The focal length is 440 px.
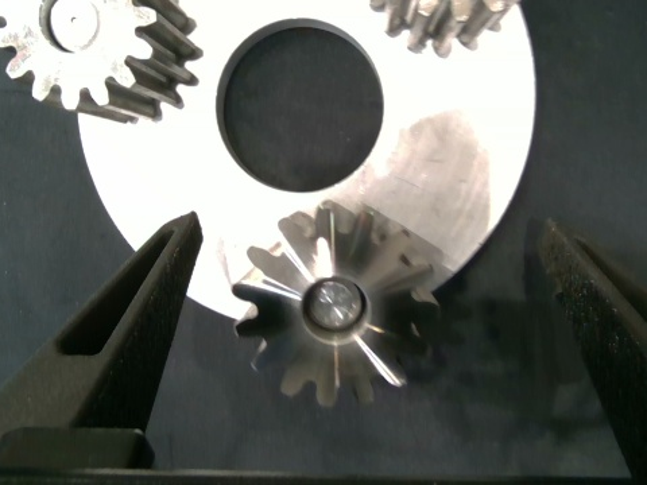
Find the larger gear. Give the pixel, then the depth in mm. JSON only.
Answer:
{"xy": [337, 303], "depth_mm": 105}

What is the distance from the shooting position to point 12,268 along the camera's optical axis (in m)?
0.151

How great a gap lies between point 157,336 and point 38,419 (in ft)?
0.097

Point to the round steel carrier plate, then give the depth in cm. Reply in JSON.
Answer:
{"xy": [469, 148], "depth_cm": 13.0}

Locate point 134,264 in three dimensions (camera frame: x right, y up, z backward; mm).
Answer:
(-43, -5, -100)

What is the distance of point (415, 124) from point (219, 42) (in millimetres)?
63

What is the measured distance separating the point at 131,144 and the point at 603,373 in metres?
0.140

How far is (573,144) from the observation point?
133 millimetres

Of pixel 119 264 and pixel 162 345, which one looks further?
pixel 119 264

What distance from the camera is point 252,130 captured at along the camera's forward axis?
138 millimetres

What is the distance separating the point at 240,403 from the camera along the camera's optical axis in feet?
0.501

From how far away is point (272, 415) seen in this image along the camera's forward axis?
0.153 m

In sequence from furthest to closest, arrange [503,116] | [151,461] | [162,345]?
1. [503,116]
2. [162,345]
3. [151,461]

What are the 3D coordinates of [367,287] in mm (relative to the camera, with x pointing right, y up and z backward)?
(11, -11, -105)

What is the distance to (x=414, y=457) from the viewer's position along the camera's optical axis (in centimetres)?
15.1

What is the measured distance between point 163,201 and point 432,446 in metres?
0.122

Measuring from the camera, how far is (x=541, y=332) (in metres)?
0.142

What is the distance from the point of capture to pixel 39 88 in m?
0.111

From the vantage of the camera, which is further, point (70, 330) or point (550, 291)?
point (550, 291)
